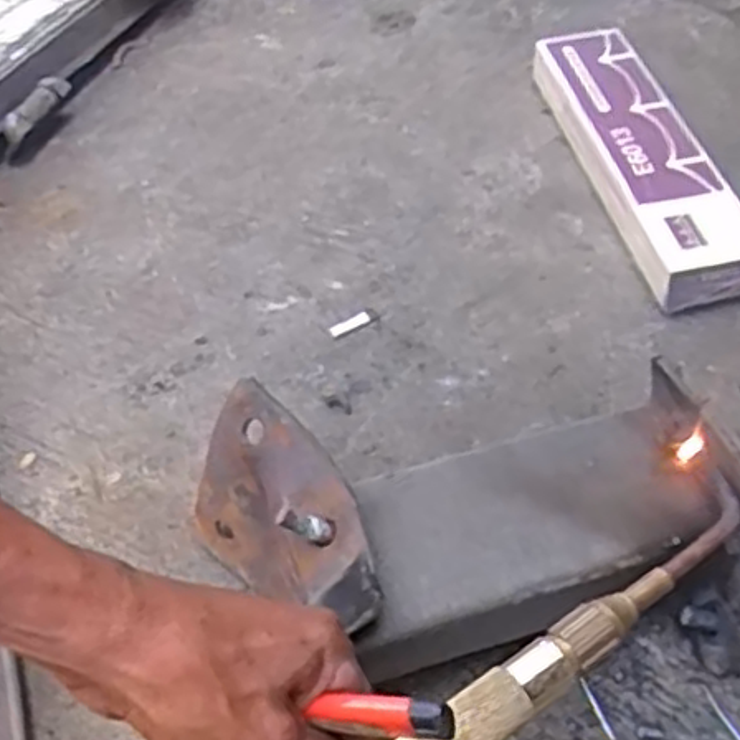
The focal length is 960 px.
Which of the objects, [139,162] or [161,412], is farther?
[139,162]

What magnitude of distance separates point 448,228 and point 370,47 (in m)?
0.310

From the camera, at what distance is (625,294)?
0.729 m

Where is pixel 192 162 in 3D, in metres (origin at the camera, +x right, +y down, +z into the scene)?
(-0.165, -0.193, 0.905)

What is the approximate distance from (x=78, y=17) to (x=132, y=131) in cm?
16.9

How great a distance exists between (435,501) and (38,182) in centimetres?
58.5

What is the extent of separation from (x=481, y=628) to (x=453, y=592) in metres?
0.029

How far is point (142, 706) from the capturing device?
0.328 meters

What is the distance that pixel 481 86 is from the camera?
0.925 m

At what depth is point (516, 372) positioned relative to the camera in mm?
691

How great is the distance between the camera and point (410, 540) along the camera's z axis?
20.11 inches

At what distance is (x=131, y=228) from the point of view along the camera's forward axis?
33.36 inches

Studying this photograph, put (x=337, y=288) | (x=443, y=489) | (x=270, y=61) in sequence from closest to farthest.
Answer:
(x=443, y=489) < (x=337, y=288) < (x=270, y=61)

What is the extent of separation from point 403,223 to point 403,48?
0.936 feet

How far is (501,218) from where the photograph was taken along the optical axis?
0.789m

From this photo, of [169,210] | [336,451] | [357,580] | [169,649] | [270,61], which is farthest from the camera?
[270,61]

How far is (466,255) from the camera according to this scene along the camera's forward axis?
30.15 inches

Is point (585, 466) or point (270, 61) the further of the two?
point (270, 61)

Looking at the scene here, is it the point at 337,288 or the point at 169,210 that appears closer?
the point at 337,288

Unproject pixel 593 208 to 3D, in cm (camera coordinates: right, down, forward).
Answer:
(18.4, -13.2, 79.4)

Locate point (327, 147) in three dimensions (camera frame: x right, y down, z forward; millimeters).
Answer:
(-38, -202, 887)

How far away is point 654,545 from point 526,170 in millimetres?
415

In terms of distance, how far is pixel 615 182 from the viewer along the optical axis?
2.491ft
